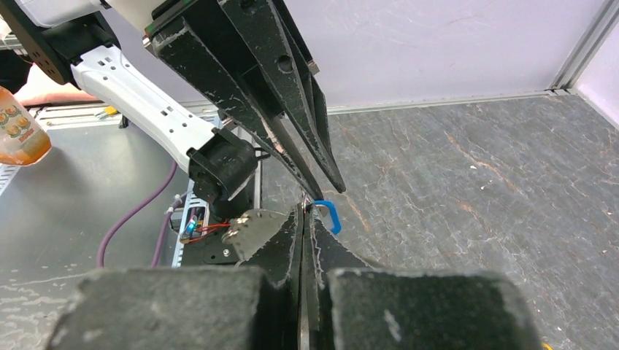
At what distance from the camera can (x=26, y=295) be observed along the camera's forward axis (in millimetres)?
436

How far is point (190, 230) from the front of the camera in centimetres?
48.9

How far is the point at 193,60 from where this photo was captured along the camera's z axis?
15.3 centimetres

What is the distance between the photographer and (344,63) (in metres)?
0.685

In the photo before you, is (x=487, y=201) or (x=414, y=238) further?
(x=487, y=201)

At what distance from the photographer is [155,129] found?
0.399 metres

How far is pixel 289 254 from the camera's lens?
8.8 cm

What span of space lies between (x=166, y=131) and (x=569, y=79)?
2.865 feet

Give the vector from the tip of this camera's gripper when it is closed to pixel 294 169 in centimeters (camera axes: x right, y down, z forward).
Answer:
(-0.6, -2.1, 3.4)

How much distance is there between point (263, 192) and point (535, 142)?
523 mm

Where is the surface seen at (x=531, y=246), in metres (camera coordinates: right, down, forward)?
(0.329, 0.104, 0.461)

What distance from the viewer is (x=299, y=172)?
184 millimetres

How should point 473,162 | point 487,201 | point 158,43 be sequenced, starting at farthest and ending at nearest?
point 473,162, point 487,201, point 158,43

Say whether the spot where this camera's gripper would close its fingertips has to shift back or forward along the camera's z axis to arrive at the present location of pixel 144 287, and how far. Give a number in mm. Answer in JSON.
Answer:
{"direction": "back", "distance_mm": 117}

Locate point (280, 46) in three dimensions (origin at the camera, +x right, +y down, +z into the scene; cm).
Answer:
(-1.4, -6.5, 15.8)

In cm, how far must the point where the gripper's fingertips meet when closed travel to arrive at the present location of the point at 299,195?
39.0

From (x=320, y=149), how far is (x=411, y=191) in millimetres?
396

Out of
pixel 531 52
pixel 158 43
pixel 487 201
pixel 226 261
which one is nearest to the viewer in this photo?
pixel 158 43

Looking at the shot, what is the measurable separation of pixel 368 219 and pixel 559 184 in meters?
0.339

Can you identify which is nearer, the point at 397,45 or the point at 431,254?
the point at 431,254

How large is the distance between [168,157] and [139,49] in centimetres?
22.5

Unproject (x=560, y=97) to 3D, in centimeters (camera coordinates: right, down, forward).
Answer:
(55.7, -17.3, 68.8)

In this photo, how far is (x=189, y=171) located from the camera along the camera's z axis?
0.418 metres

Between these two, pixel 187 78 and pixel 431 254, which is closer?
pixel 187 78

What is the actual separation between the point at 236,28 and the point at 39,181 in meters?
0.632

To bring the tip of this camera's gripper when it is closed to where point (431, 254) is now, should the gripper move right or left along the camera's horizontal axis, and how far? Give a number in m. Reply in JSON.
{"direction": "right", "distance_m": 0.182}

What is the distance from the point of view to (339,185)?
0.187 m
